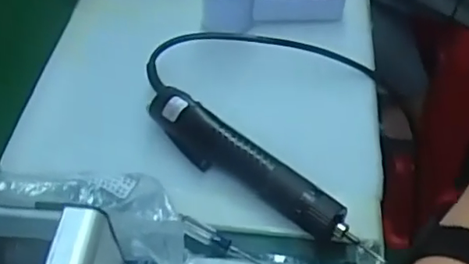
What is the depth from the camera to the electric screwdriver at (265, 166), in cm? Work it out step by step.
Edge pixels: (154, 97), (384, 261)
Physical span across the line of sight ≈ 23.9 cm
Span in pixels = √((384 − 154)² + (261 − 97)²) = 282 px
Focal length ≈ 580 px
Depth = focal length × physical span / span in pixels = 580 × 23.9 / 282 = 49.2 cm
